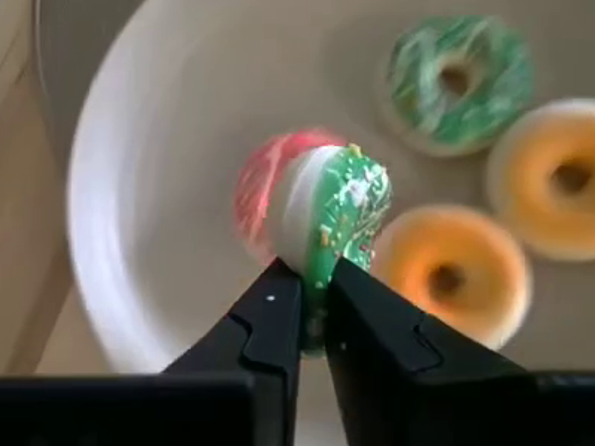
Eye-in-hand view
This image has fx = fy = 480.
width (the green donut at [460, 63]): 4.6 cm.
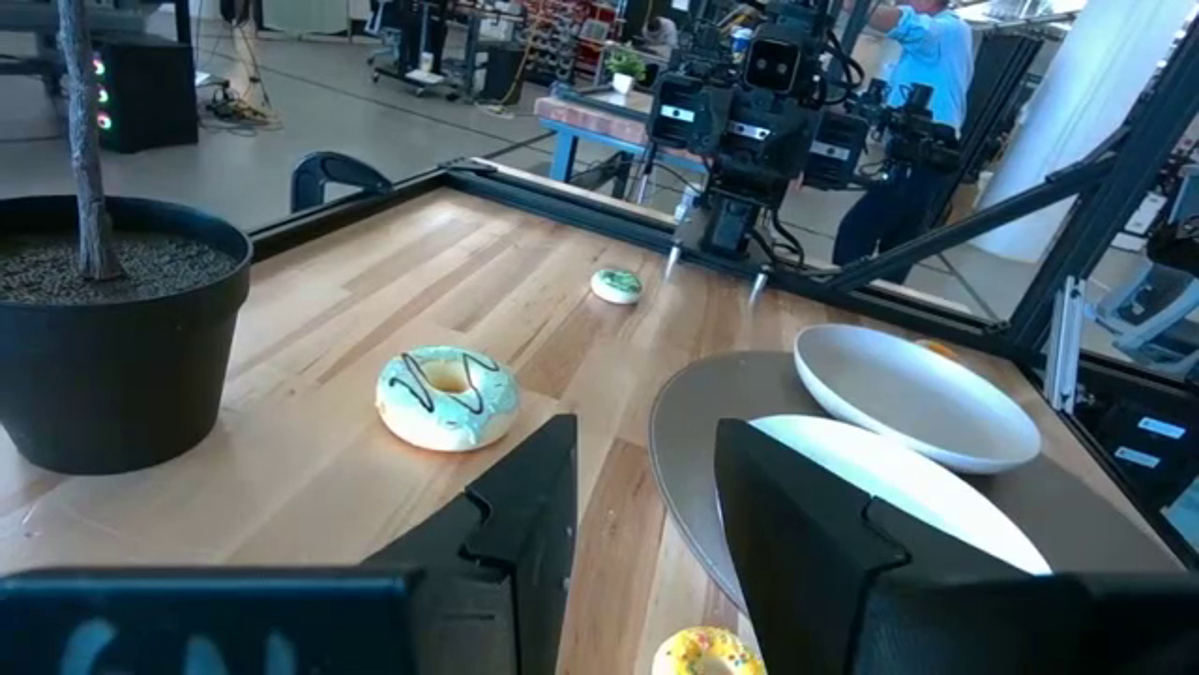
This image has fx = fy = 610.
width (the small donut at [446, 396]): 8.1 cm.
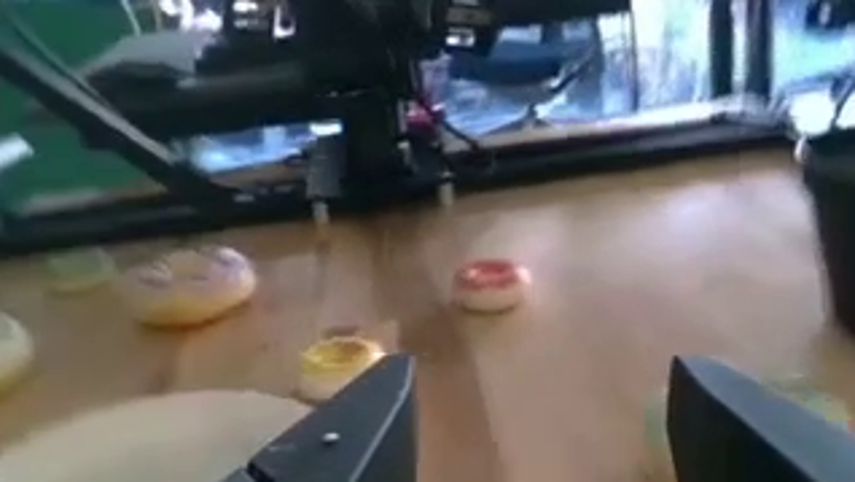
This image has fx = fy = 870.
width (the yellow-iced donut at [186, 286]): 8.1 cm.
